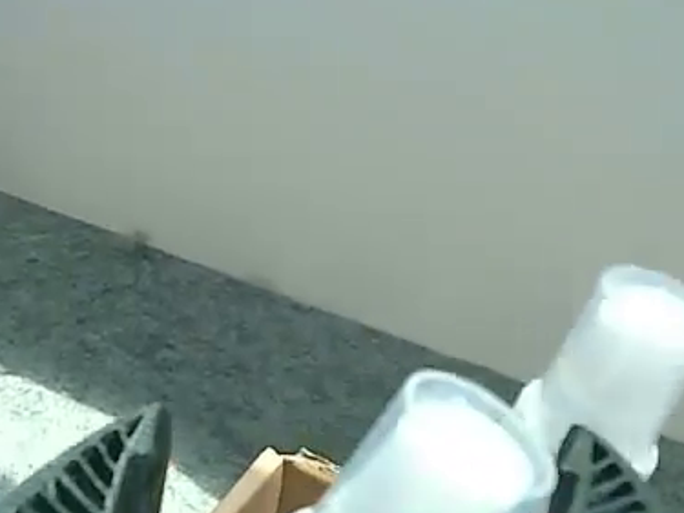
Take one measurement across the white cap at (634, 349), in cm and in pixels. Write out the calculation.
True size ≈ 2.5 cm
Opposite edges: (594, 429), (672, 278)
Apparent size = √((672 - 594)² + (429 - 278)²) = 170 px
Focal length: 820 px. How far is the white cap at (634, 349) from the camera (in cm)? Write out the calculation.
Depth = focal length · true size / apparent size = 820 · 2.5 / 170 = 12.1 cm
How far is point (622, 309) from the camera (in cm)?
11.5
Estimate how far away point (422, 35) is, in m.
0.286
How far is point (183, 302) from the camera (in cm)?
34.3
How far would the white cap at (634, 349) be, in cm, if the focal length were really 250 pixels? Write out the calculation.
Depth = focal length · true size / apparent size = 250 · 2.5 / 170 = 3.7 cm
